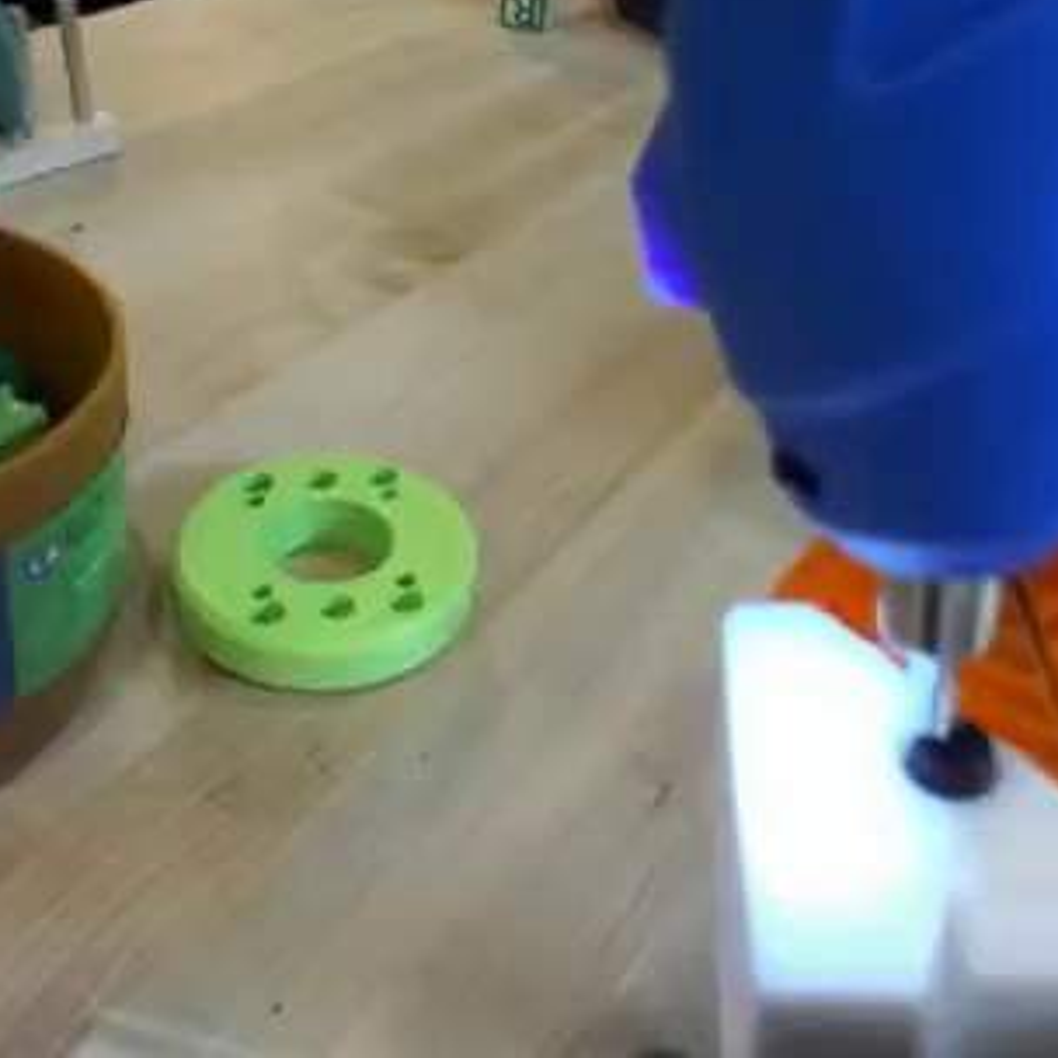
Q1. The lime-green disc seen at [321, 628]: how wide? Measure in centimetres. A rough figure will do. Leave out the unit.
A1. 8

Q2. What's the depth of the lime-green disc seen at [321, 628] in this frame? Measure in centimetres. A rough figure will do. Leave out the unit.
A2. 35

